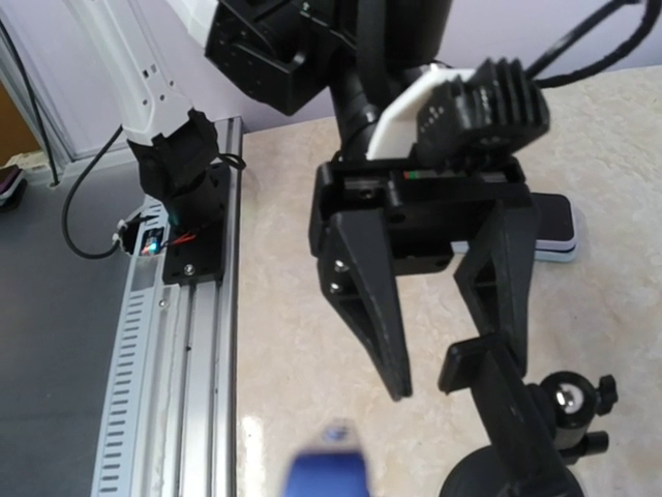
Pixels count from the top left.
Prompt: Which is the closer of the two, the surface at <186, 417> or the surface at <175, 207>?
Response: The surface at <186, 417>

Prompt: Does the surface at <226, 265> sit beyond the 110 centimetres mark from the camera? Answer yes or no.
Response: No

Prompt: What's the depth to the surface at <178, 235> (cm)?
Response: 60.9 centimetres

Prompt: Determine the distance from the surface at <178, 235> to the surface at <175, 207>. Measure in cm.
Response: 4.2 centimetres

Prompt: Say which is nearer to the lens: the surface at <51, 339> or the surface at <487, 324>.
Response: The surface at <487, 324>

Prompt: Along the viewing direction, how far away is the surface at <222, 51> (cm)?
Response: 30.7 centimetres

